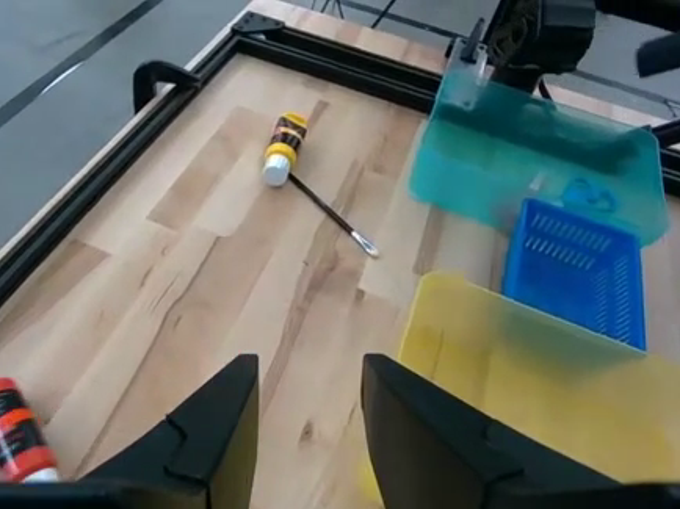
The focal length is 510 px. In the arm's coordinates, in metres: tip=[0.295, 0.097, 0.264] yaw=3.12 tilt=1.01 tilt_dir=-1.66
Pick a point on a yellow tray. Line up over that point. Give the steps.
Yellow tray: pixel (630, 412)
Going straight down, the gripper lands: below the image
Error right in the image ≈ 0.328 m
Error up in the image ≈ 0.124 m
Image right, in the arm's axes = (cos(yaw), sin(yaw)) = (cos(3.12), sin(3.12)) = (-1.000, 0.022)
Image up, in the arm's axes = (-sin(yaw), cos(yaw)) = (-0.022, -1.000)
Move = error right × image right + error up × image up = 0.328 × (-1.000, 0.022) + 0.124 × (-0.022, -1.000) = (-0.331, -0.117) m
Target = tip + move = (0.295, 0.097) + (-0.331, -0.117) = (-0.036, -0.020) m
Distance to move = √((-0.331)² + (-0.117)²) = 0.351 m
Lined up before moving (within 0.02 m)? 0.351 ≥ 0.02, so no
